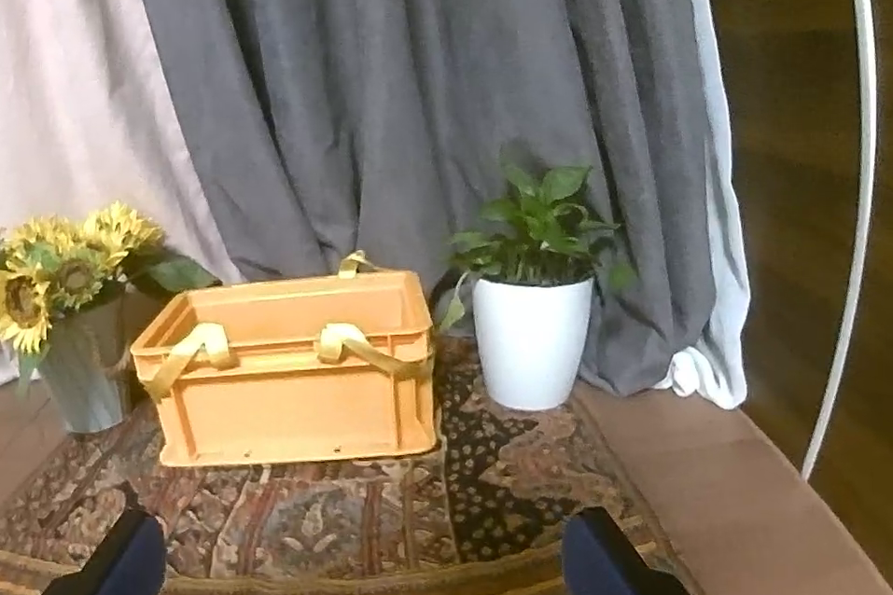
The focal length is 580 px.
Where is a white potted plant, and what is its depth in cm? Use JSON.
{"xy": [533, 271], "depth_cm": 61.9}
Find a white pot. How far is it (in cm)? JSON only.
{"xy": [533, 330], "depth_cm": 59.6}
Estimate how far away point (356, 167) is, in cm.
72.8
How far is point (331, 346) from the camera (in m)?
0.52
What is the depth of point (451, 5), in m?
0.62
